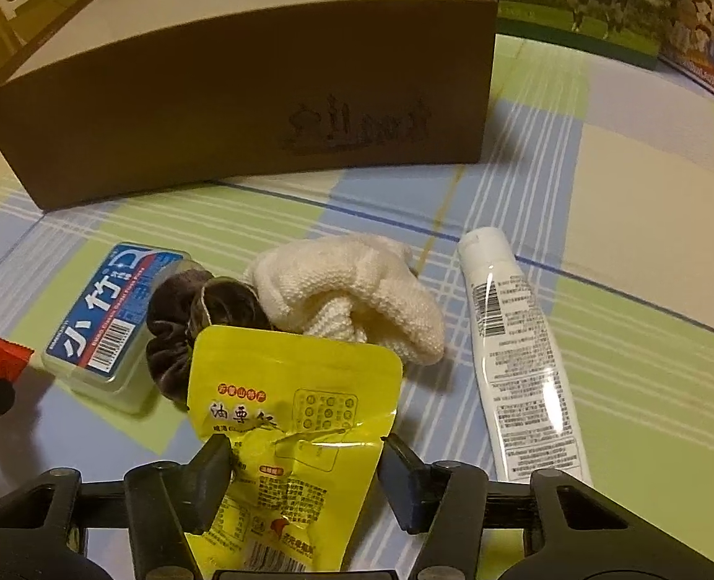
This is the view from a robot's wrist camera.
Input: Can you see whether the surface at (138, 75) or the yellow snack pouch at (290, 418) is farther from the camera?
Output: surface at (138, 75)
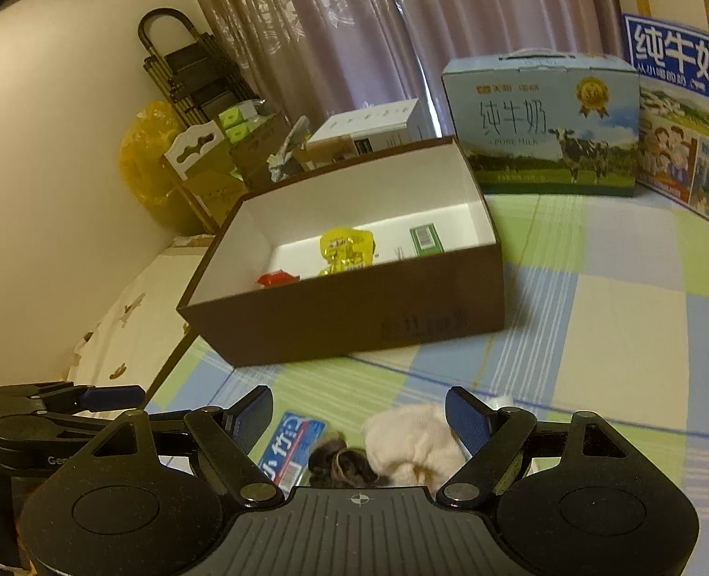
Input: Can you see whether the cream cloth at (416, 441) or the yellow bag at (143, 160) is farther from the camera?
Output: yellow bag
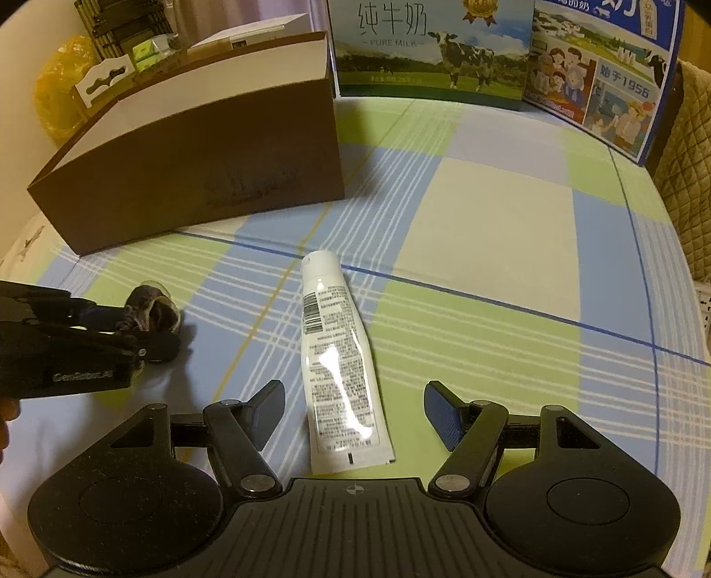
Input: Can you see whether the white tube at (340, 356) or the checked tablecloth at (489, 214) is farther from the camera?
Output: checked tablecloth
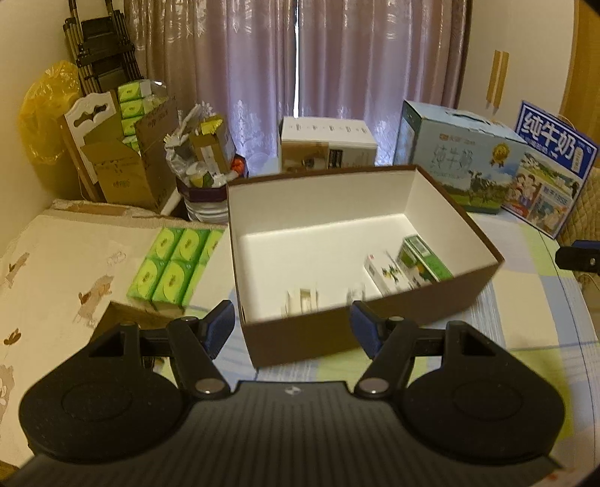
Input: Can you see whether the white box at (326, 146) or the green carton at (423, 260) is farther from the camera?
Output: white box
